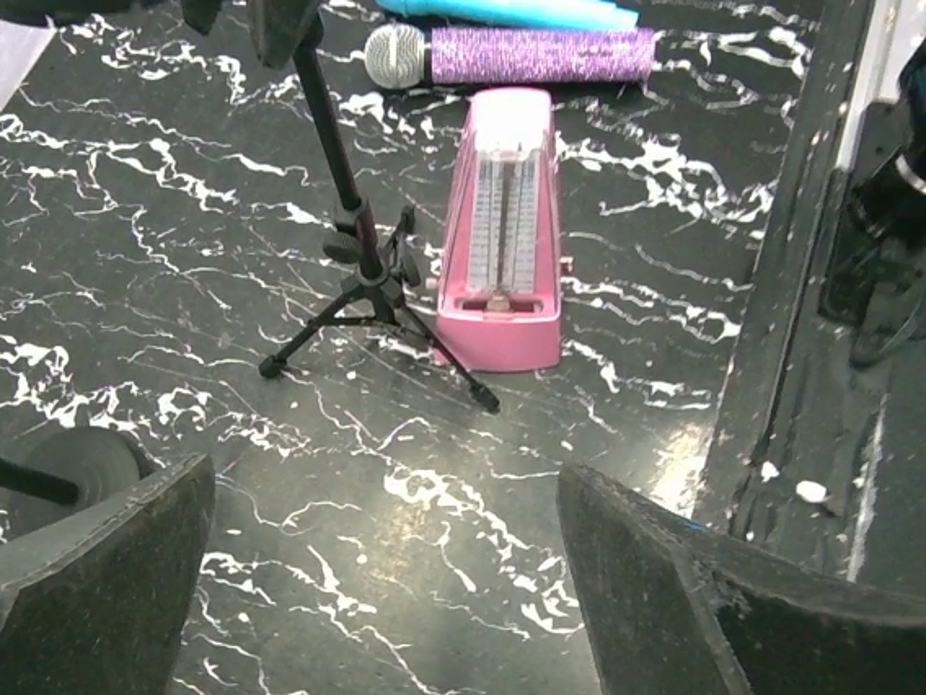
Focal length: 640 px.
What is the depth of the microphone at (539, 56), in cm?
53.2
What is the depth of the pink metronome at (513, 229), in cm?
36.7
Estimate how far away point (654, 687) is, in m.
0.096
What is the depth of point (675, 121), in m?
0.528
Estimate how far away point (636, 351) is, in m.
0.468
